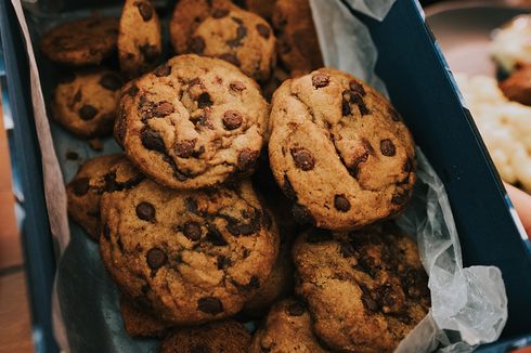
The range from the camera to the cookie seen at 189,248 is 358 millimetres.
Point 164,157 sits 351 millimetres from the camera.
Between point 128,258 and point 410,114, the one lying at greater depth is point 410,114.
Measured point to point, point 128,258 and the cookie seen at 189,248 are 26 millimetres apart.
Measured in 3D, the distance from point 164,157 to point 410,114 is 133 millimetres.
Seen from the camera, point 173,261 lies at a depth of 357 millimetres.
